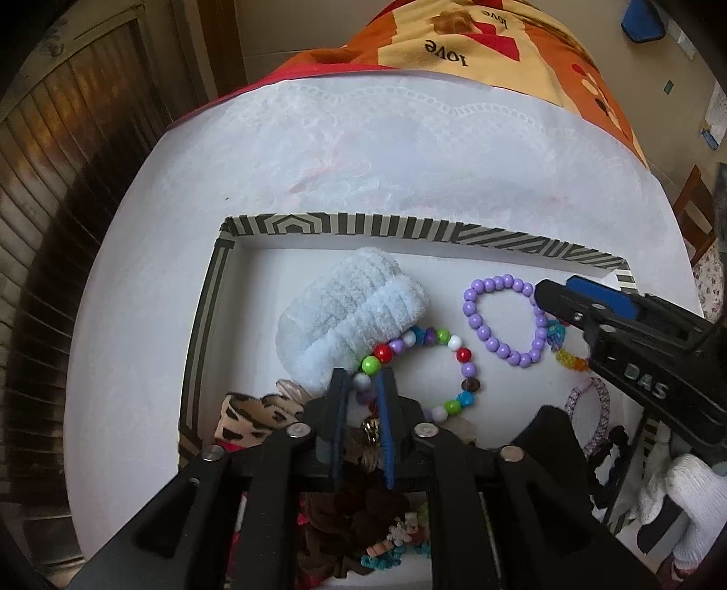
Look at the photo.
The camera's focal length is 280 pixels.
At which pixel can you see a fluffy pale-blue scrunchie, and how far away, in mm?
column 354, row 313, 129mm
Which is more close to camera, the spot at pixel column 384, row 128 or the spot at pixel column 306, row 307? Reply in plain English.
In the comparison between the spot at pixel column 384, row 128 and the spot at pixel column 306, row 307, the closer to the camera is the spot at pixel column 306, row 307.
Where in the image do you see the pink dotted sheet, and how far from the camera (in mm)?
I can't answer that: there isn't a pink dotted sheet in the photo.
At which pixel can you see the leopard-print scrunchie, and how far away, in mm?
column 255, row 414, 97mm
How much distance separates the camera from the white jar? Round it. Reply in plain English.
This photo doesn't show any white jar.
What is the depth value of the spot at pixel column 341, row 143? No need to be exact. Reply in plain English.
The spot at pixel column 341, row 143 appears at a camera distance of 204mm.
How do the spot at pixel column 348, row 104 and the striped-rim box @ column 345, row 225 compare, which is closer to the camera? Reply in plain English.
Of the spot at pixel column 348, row 104 and the striped-rim box @ column 345, row 225, the camera is closer to the striped-rim box @ column 345, row 225.
